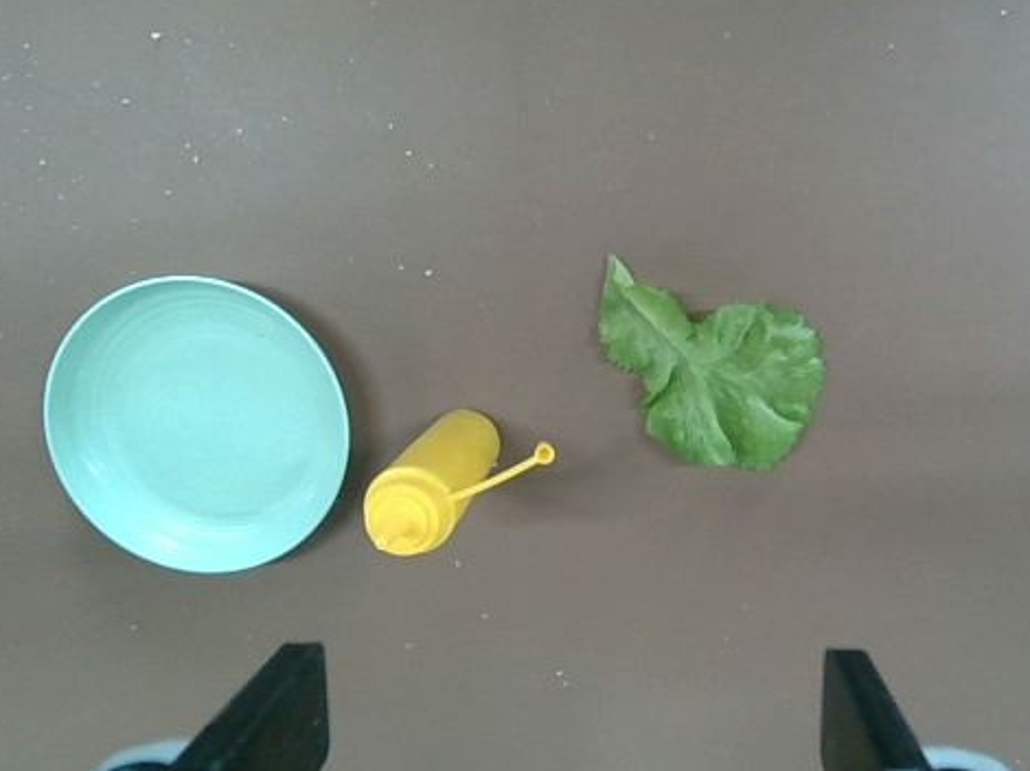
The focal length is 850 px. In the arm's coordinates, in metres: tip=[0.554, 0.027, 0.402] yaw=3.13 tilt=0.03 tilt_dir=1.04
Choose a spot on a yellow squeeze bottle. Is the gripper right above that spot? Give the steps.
Yellow squeeze bottle: at (421, 493)
Where the gripper would land: (624, 368)
Gap right in the picture ≈ -0.100 m
Gap up in the picture ≈ -0.040 m
Picture right, in the arm's axes = (cos(yaw), sin(yaw)) = (cos(3.13), sin(3.13)) = (-1.000, 0.012)
Picture up, in the arm's axes = (-sin(yaw), cos(yaw)) = (-0.012, -1.000)
Move = gap right × picture right + gap up × picture up = -0.100 × (-1.000, 0.012) + (-0.040) × (-0.012, -1.000) = (0.100, 0.039) m
New position = tip + move = (0.554, 0.027) + (0.100, 0.039) = (0.654, 0.066) m
Length of the move = √(0.100² + 0.039²) = 0.107 m
Lined up (within 0.02 m)? 0.107 ≥ 0.02, so no
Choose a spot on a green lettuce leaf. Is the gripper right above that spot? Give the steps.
Green lettuce leaf: at (733, 377)
Where the gripper would land: (624, 368)
Gap right in the picture ≈ 0.071 m
Gap up in the picture ≈ -0.007 m
Picture right, in the arm's axes = (cos(yaw), sin(yaw)) = (cos(3.13), sin(3.13)) = (-1.000, 0.012)
Picture up, in the arm's axes = (-sin(yaw), cos(yaw)) = (-0.012, -1.000)
Move = gap right × picture right + gap up × picture up = 0.071 × (-1.000, 0.012) + (-0.007) × (-0.012, -1.000) = (-0.071, 0.008) m
New position = tip + move = (0.554, 0.027) + (-0.071, 0.008) = (0.483, 0.035) m
Length of the move = √((-0.071)² + 0.008²) = 0.071 m
Lined up (within 0.02 m)? 0.071 ≥ 0.02, so no
